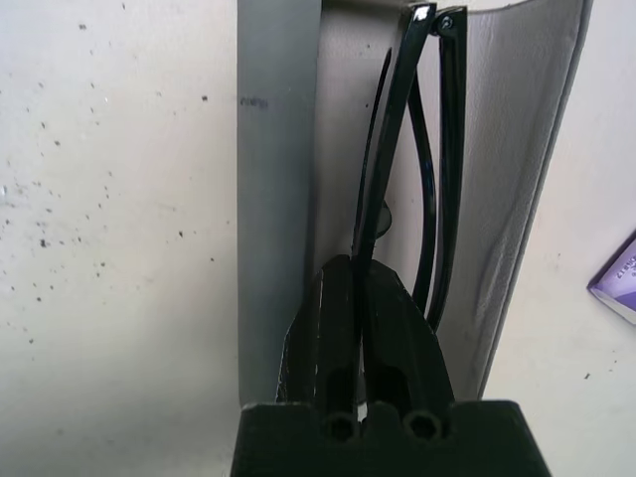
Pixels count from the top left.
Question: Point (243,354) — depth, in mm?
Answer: 152 millimetres

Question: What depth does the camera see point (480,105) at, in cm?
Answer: 13.2 centimetres

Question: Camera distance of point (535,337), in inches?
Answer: 8.2 inches

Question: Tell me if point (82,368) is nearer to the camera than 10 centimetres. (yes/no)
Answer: No

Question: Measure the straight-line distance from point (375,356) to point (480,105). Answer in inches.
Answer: 3.8 inches

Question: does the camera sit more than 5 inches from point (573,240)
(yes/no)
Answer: Yes

